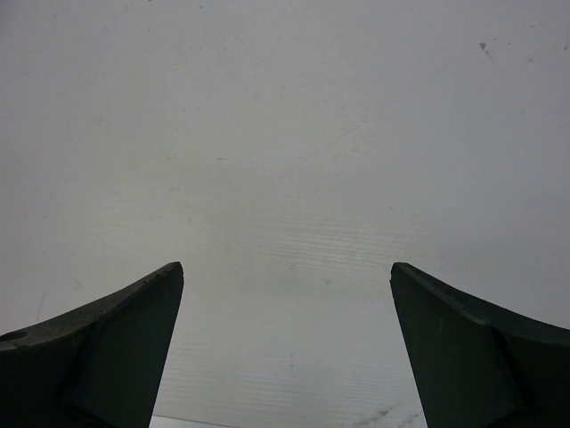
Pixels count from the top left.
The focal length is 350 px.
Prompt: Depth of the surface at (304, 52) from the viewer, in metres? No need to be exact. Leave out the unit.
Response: 0.42

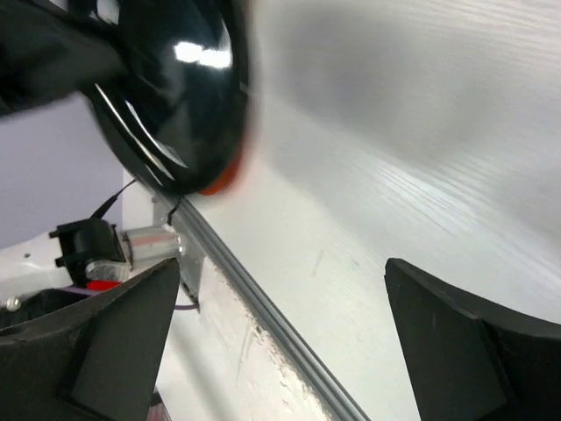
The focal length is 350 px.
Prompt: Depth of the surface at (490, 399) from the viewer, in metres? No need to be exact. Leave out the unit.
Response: 0.07

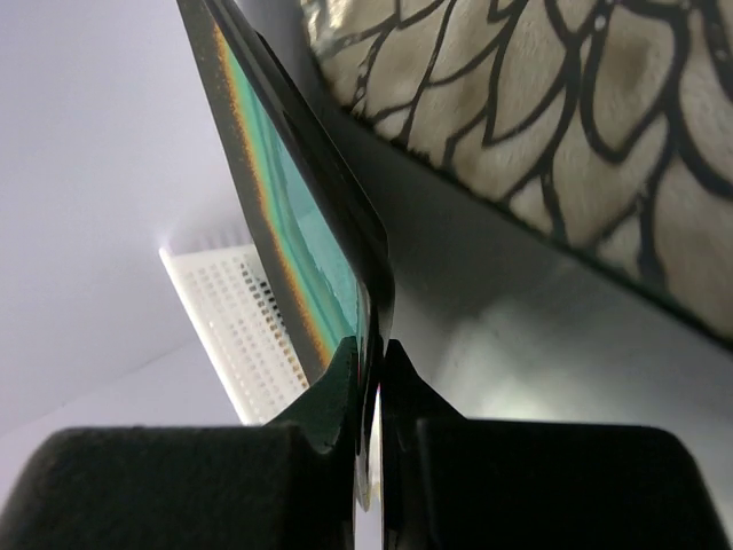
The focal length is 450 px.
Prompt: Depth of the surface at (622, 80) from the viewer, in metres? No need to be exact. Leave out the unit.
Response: 0.06

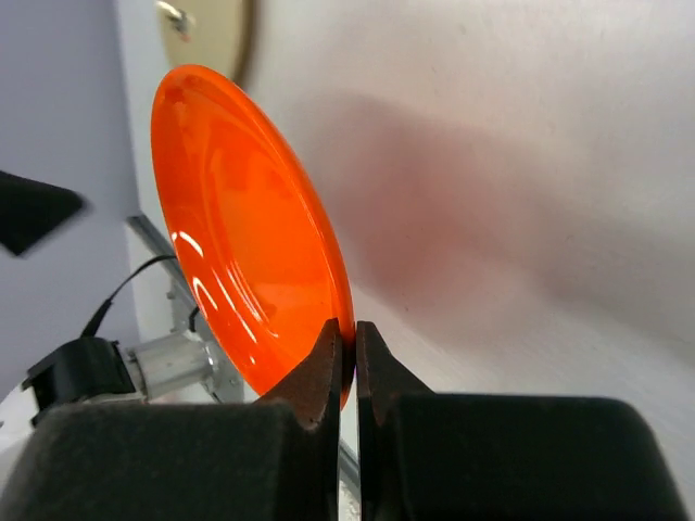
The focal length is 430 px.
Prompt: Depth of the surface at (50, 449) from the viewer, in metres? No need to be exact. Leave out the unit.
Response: 0.03

